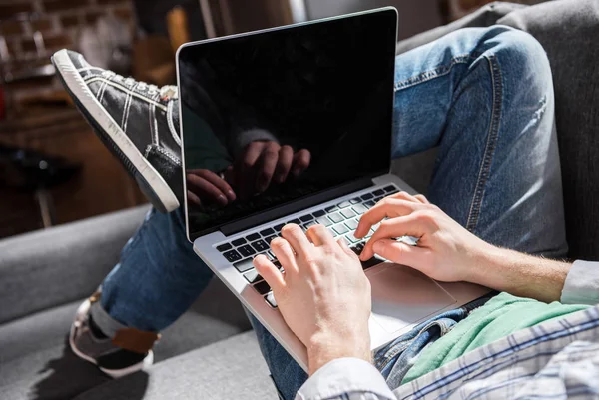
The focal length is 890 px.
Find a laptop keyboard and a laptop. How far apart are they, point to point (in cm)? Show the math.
Laptop keyboard: pixel (326, 217), depth ≈ 116.0 cm
Laptop: pixel (297, 158), depth ≈ 114.7 cm
Offset across the image ≈ 8.6 cm
Depth offset = 116.0 − 114.7 = 1.3 cm
Total distance = √(offset across the image² + depth offset²) = √(8.6² + 1.3²) = 8.7 cm
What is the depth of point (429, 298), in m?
1.053
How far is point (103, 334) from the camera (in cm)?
129.1
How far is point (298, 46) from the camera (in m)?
1.085
